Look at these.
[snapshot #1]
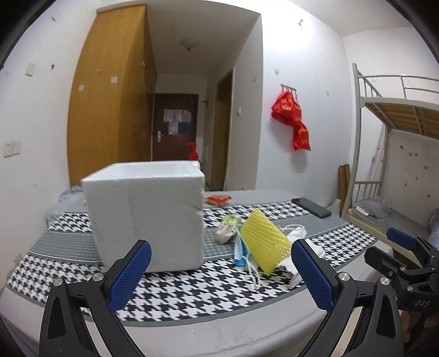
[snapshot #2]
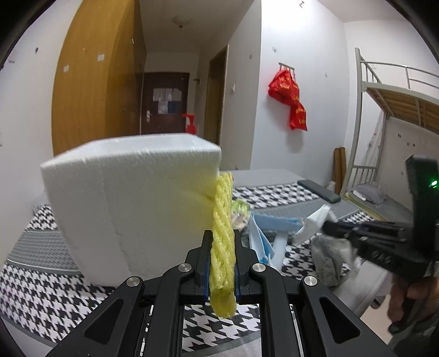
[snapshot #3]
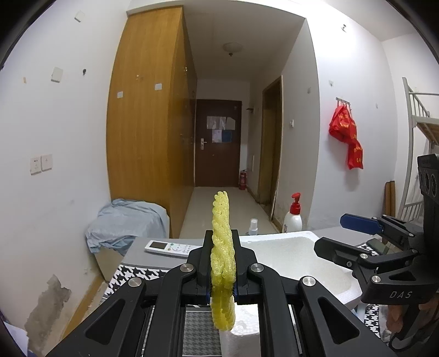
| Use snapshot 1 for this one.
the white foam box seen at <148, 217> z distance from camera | 21.2 centimeters |
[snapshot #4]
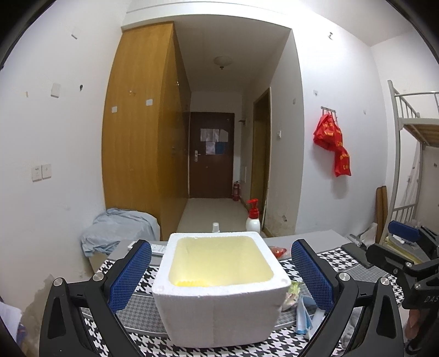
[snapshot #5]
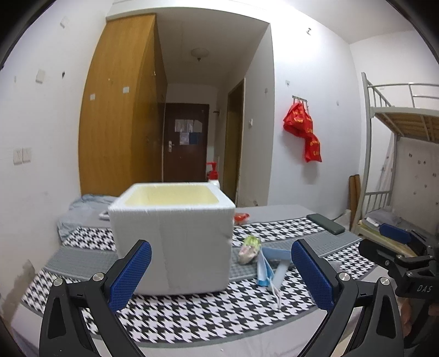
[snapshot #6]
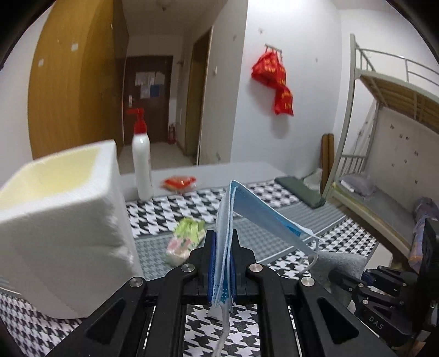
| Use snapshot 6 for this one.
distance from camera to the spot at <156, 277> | 20.2 centimeters |
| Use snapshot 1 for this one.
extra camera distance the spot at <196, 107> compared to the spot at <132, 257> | 349.5 centimeters |
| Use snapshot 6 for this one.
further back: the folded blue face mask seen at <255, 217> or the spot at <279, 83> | the spot at <279, 83> |
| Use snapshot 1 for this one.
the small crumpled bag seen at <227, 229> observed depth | 34.8 centimeters |
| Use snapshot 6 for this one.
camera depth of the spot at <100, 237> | 9.3 centimeters |
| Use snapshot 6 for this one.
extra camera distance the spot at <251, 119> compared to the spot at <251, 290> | 128.0 centimeters |
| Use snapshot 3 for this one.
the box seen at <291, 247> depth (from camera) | 26.7 centimeters |
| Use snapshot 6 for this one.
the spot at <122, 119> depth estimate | 291.0 centimeters |
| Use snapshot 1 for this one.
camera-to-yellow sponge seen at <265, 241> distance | 26.4 centimeters |
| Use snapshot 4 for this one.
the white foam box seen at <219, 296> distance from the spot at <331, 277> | 14.3 centimeters |
